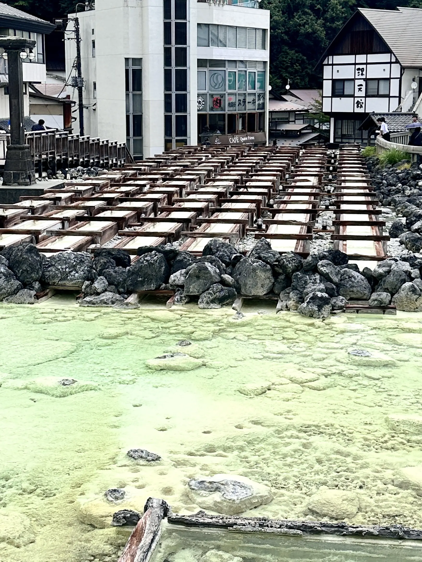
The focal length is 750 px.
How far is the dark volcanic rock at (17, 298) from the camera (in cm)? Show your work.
Endpoints: (3, 299), (34, 299)
Real span ~ 34.4 cm
Span in the image = 34 - 3 = 31 px
Depth = focal length * real span / span in the image = 750 * 34.4 / 31 = 832.3 cm
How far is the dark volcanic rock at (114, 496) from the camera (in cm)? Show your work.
Endpoints: (103, 495), (125, 495)
Real span ~ 11.6 cm
Span in the image = 125 - 103 = 22 px
Depth = focal length * real span / span in the image = 750 * 11.6 / 22 = 395.5 cm
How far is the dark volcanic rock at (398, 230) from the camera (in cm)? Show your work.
Endpoints: (389, 235), (404, 224)
Real span ~ 30.8 cm
Span in the image = sqrt((404 - 389)**2 + (235 - 224)**2) = 19 px
Depth = focal length * real span / span in the image = 750 * 30.8 / 19 = 1215.8 cm
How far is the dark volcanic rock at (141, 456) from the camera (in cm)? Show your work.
Endpoints: (126, 452), (160, 458)
Real span ~ 20.5 cm
Span in the image = sqrt((160 - 126)**2 + (458 - 452)**2) = 35 px
Depth = focal length * real span / span in the image = 750 * 20.5 / 35 = 439.3 cm
